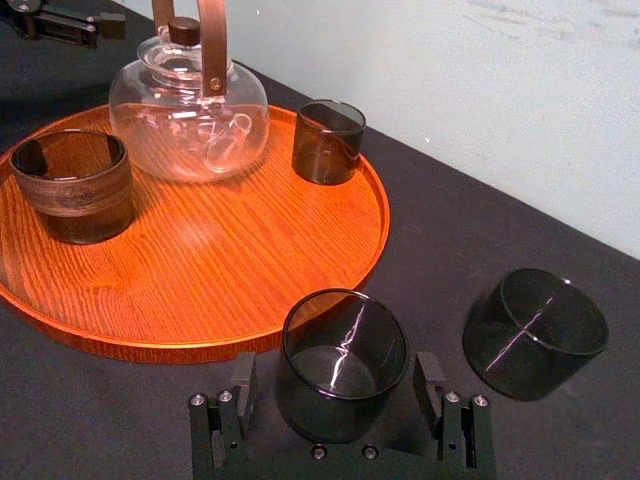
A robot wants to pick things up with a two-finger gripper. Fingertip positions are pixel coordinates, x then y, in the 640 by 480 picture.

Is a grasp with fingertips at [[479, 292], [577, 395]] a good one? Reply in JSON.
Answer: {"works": true}

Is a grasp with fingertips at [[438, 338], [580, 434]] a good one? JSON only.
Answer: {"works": false, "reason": "slips"}

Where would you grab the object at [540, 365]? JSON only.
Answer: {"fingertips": [[474, 291], [594, 386]]}

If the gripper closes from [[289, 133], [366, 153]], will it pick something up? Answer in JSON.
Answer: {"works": true}

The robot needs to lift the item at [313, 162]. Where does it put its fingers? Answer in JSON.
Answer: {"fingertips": [[283, 135], [369, 151]]}

